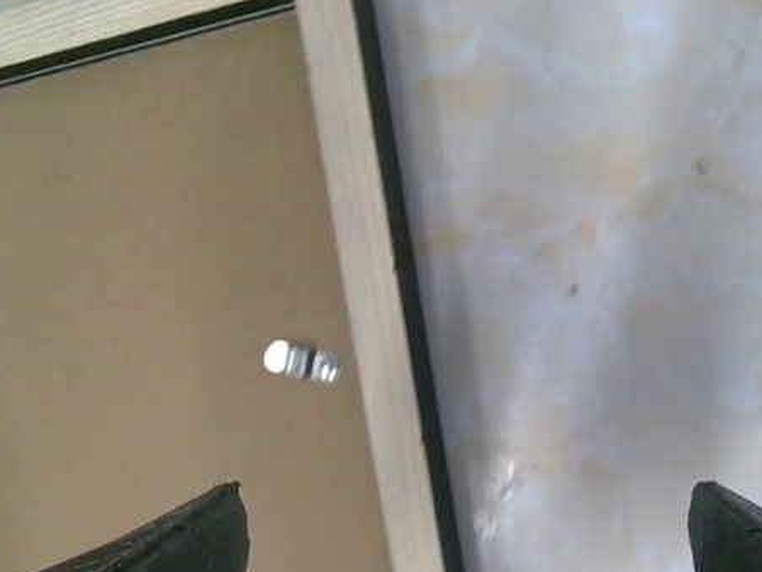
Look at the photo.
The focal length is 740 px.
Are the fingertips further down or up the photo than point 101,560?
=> Up.
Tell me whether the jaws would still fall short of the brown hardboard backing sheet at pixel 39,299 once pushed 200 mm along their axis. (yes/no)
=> No.
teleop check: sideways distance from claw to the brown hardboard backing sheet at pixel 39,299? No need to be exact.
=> 143 mm to the left.
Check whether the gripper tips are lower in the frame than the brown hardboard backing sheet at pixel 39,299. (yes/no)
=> Yes.
